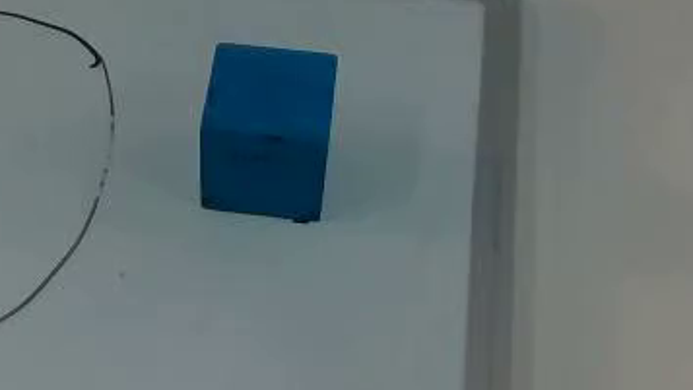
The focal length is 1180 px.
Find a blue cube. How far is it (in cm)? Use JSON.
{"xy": [266, 130], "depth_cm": 43.9}
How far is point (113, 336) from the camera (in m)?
0.442
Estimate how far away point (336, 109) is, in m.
0.516
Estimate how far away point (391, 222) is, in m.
0.473
